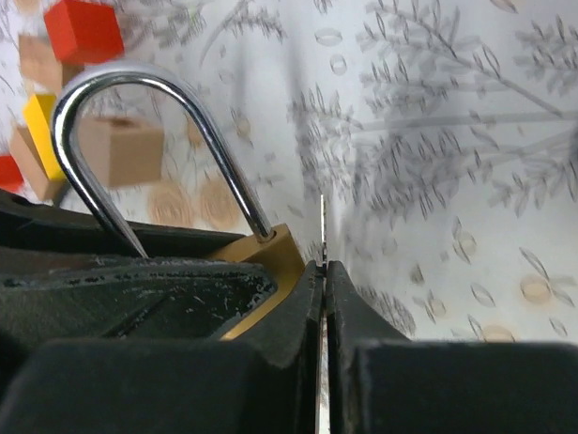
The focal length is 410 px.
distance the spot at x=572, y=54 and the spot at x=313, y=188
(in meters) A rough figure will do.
about 0.10 meters
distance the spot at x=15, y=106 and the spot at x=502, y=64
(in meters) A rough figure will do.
about 0.33 meters
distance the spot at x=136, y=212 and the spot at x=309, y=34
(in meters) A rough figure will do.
about 0.15 meters
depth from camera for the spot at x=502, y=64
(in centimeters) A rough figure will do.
about 12 centimeters
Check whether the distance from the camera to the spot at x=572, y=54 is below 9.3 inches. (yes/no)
yes
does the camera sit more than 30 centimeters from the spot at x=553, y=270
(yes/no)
no
